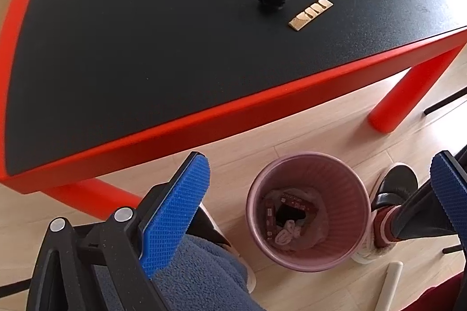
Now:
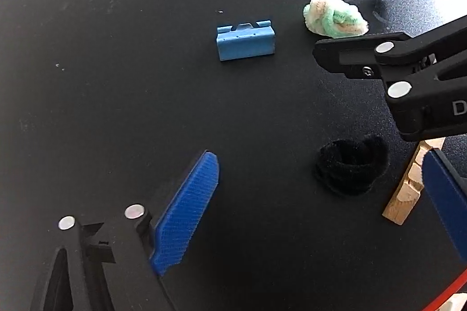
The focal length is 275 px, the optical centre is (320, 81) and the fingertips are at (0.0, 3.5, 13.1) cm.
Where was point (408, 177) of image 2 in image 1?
[305, 11]
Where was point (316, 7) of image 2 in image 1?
out of view
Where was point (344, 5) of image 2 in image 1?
out of view
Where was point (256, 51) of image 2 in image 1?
out of view
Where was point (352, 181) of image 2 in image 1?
[272, 2]
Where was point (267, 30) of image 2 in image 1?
out of view
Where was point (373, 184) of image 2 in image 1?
[284, 8]
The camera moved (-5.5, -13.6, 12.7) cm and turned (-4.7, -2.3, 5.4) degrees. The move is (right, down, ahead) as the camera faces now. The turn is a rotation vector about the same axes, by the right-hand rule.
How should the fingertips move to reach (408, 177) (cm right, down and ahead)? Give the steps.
In image 1: (305, 11)
Lens distortion: noticeable, but triangulation still works here
Corrected for the turn = (305, 11) rotated by (4.7, 2.3, -5.4) degrees = (308, -12)
Parallax in y = -12 - 177 = -189 px
Pixels from centre = -12 - 81 = -93 px
Depth = (focal length × move down - pixels from centre × move ahead) / parallax = (275 × (-13.6) - (-93) × 12.7) / (-189) = (-3740 - (-1181.1)) / (-189) = -2558.9 / (-189) = 13.5 cm
Right of the camera ≈ 4.7 cm
Down from the camera ≈ 5.1 cm
Offset = (right, down, depth) - fingertips = (4.7, 5.1, 13.5) - (0.0, 3.5, 13.1) = (4.7, 1.6, 0.4) cm
Between the fingers? maybe
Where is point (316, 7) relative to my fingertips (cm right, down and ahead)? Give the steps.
In image 1: out of view, so can't triangulate
Depth by eye ≈ 15.3 cm
Right of the camera = (x - centre x) × depth / focal length = (316 - 320) × 15.3 / 275 = -0.2 cm
Down from the camera = (y - centre y) × depth / focal length = (7 - 81) × 15.3 / 275 = -4.1 cm
Offset = (right, down, depth) - fingertips = (-0.2, -4.1, 15.3) - (0.0, 3.5, 13.1) = (-0.2, -7.6, 2.2) cm
Between the fingers? no
